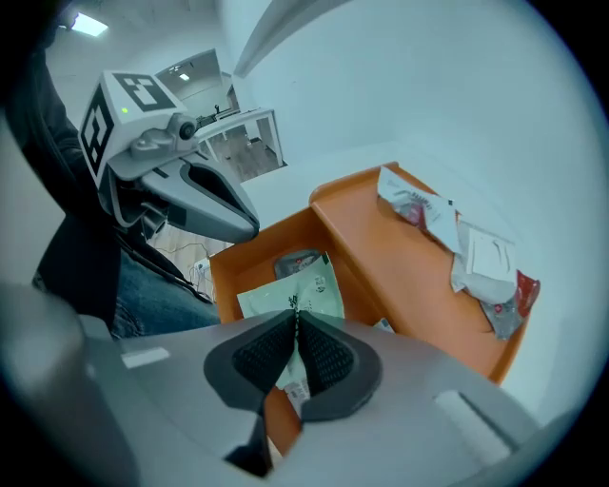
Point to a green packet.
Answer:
[306, 283]

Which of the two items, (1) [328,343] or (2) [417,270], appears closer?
(1) [328,343]

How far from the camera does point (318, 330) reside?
0.247 feet

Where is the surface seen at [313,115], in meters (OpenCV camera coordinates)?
(0.076, -0.816, 0.764)

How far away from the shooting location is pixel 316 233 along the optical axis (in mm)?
188

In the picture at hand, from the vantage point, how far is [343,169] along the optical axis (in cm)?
31.0

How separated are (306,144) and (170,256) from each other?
1.750 m

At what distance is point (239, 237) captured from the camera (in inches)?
4.73

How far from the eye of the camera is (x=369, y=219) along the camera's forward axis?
0.428 ft

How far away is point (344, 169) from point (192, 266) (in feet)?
4.703

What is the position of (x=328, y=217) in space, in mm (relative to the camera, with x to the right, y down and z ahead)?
(26, -22, 138)

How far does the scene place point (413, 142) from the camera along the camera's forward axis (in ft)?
1.162

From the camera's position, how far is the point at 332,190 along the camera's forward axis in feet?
0.495

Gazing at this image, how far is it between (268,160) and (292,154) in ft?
2.646

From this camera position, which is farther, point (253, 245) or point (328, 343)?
point (253, 245)

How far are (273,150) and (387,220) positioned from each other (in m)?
2.514

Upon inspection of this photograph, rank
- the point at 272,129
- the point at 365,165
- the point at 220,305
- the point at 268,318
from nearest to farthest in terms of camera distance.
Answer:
the point at 268,318 → the point at 220,305 → the point at 365,165 → the point at 272,129

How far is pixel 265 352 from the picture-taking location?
0.065 m
